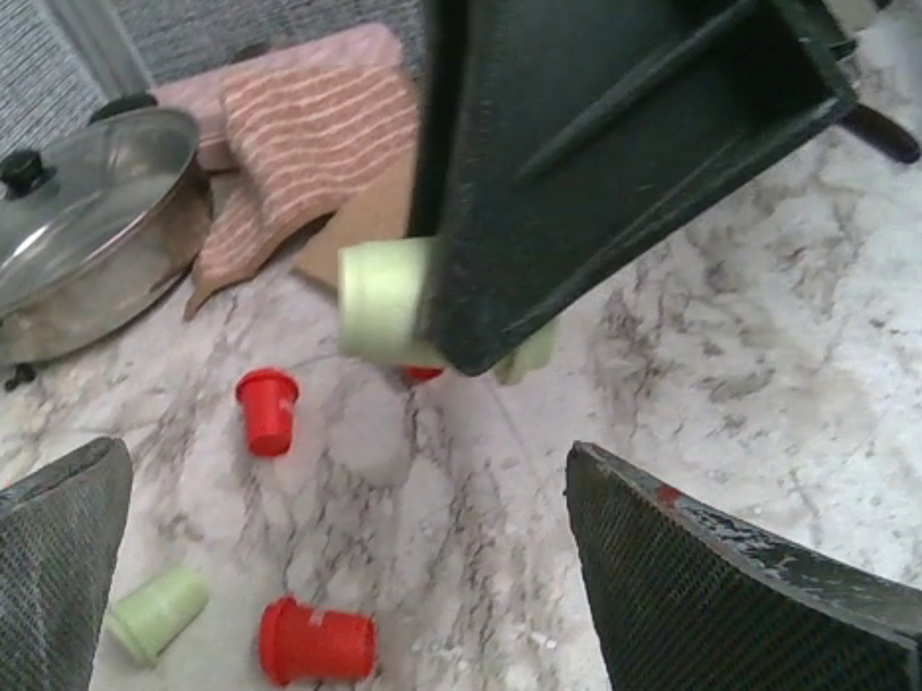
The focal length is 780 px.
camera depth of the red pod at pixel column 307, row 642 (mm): 309
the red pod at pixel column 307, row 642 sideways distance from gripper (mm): left by 12
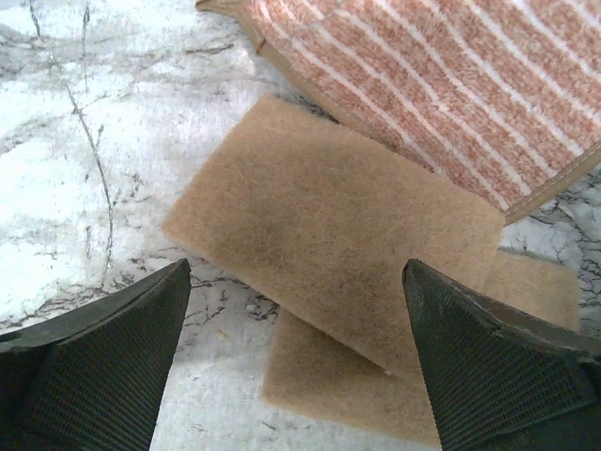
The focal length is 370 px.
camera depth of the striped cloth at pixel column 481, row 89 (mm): 186
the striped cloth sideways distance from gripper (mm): right by 97
